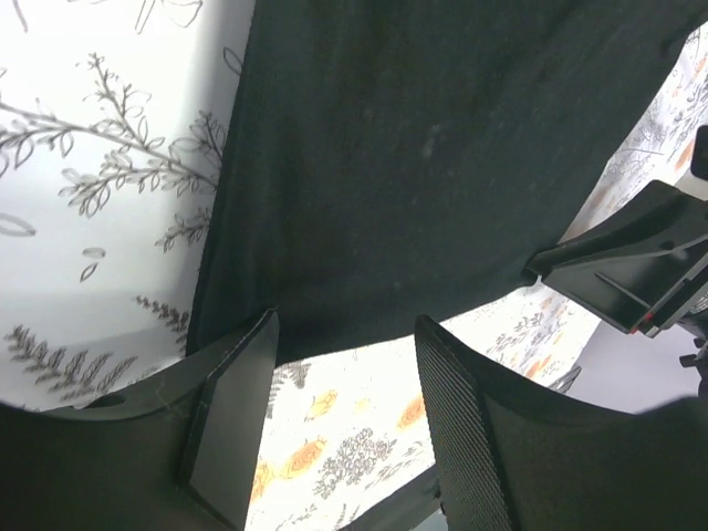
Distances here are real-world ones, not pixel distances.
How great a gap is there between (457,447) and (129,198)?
97 mm

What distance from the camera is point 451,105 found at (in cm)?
16.0

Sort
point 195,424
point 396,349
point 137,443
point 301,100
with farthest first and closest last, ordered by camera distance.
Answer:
point 396,349 > point 301,100 > point 195,424 > point 137,443

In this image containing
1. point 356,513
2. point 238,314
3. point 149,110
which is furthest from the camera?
point 356,513

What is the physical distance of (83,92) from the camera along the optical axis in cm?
8.9

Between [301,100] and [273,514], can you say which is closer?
[301,100]

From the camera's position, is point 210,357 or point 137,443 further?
point 210,357

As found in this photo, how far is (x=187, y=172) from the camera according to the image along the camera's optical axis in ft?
0.367

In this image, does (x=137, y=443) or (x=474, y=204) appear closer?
(x=137, y=443)

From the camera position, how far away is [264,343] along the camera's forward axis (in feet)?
0.418

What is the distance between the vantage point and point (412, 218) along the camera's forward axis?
17.9 cm

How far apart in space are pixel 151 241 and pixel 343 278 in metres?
0.075

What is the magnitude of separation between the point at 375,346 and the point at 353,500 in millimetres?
163

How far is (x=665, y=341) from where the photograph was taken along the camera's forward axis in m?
0.627

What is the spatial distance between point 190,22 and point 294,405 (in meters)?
0.159

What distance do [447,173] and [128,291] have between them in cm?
12.7

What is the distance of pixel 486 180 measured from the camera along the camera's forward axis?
201 mm

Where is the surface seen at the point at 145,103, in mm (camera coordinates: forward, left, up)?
(97, 45, 38)

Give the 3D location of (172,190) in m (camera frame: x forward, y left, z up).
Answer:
(0.112, 0.045, 0.020)

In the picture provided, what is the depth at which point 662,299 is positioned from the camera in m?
0.289

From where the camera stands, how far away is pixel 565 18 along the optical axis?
179 mm

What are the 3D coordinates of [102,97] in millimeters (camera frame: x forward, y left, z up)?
(91, 52, 37)
